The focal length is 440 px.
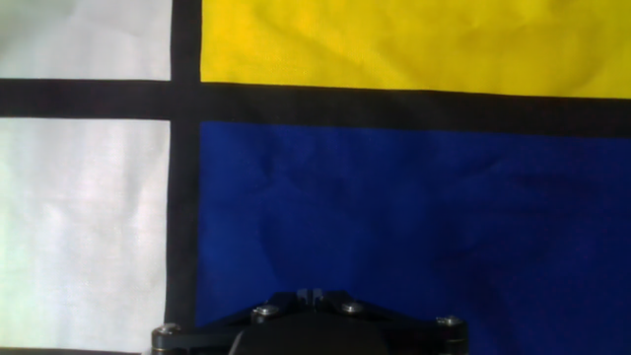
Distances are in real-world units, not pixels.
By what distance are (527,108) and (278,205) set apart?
18.0cm

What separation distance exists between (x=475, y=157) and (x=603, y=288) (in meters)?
0.121

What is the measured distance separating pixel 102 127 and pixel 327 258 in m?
0.177

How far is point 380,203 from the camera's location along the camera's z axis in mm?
301

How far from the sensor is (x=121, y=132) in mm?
304

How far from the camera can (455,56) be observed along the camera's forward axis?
30.1 centimetres

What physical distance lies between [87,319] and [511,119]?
0.316 meters

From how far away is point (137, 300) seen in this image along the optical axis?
302 millimetres

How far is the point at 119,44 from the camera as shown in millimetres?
305

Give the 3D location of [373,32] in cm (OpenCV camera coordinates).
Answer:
(3.7, -9.6, 30.3)

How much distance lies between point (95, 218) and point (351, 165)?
0.582 feet

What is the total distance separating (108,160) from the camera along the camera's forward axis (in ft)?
0.997

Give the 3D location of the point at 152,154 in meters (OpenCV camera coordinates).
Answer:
(-0.113, -0.013, 0.303)

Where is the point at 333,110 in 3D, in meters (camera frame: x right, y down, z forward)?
(0.010, -0.043, 0.302)

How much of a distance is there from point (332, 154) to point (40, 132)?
199 mm

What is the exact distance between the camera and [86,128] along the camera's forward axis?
0.304m

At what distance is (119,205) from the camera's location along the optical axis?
0.994 ft

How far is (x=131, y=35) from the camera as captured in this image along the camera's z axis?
305 millimetres
